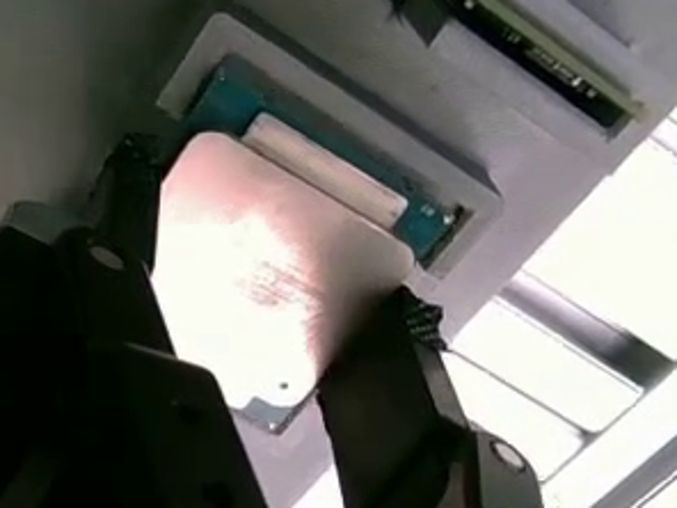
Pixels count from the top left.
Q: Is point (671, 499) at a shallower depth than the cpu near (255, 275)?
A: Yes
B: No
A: B
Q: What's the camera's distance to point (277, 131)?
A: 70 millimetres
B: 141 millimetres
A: B
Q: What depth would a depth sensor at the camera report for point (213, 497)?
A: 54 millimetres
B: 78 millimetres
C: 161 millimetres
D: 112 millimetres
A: B
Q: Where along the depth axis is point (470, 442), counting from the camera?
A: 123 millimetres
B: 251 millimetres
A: A
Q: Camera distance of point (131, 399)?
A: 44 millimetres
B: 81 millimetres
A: B
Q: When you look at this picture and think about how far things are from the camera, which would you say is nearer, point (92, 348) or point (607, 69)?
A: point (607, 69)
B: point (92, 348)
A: B
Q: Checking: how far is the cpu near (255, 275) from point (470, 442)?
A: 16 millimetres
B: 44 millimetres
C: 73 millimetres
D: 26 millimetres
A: B
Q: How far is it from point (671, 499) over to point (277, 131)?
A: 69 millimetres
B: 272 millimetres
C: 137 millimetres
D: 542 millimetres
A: C
